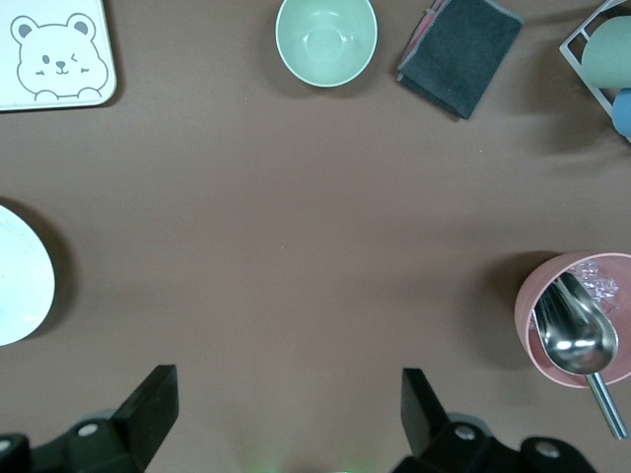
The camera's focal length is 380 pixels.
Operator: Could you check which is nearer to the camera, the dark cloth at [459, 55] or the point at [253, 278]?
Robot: dark cloth at [459, 55]
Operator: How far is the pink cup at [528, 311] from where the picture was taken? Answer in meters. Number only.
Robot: 0.506
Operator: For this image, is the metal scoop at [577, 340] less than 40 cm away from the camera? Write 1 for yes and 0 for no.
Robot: 0
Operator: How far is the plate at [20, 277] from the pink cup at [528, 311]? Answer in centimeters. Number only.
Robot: 71.7
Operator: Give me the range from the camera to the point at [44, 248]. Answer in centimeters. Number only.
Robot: 52.0
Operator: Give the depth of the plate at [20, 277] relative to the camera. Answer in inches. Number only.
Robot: 21.6
